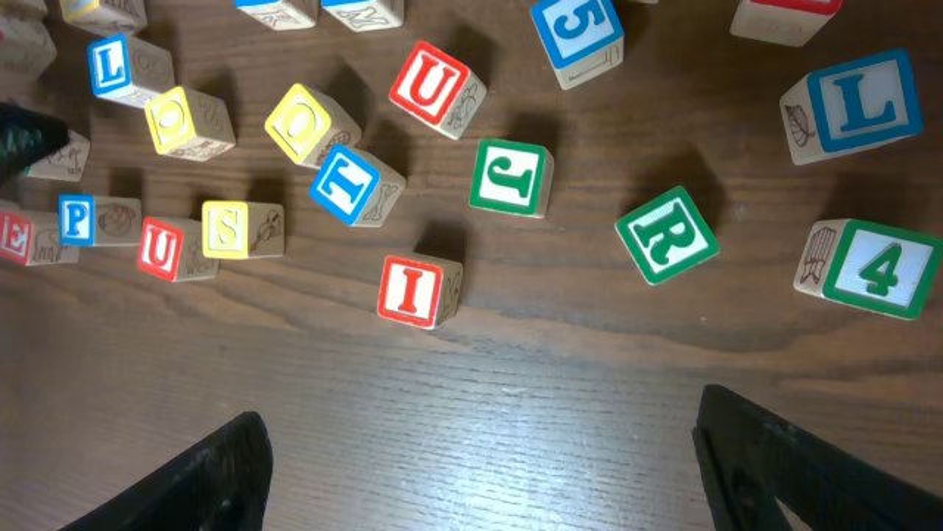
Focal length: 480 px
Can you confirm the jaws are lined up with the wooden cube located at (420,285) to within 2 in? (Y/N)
Y

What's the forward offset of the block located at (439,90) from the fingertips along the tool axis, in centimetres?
15.3 cm forward.

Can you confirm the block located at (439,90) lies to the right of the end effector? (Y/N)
N

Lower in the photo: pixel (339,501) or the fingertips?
Pixel (339,501) is lower in the photo.

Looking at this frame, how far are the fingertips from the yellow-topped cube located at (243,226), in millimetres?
approx 199 mm

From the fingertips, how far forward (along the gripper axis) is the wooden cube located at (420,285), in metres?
0.124 m along the approach axis.

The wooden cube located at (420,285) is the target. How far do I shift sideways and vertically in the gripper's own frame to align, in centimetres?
It's 2.2 cm left and 2.9 cm down.

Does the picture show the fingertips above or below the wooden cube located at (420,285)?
The fingertips appear below the wooden cube located at (420,285) in the picture.

